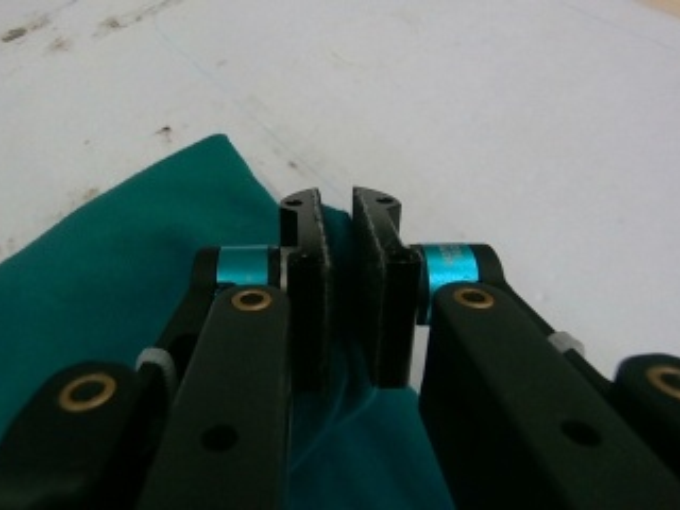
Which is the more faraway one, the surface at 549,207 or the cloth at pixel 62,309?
surface at 549,207
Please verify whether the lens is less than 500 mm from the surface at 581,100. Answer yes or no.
yes
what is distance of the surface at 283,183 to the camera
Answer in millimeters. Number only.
213
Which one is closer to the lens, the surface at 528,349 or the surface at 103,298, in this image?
surface at 528,349
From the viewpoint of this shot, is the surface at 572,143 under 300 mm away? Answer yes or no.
yes
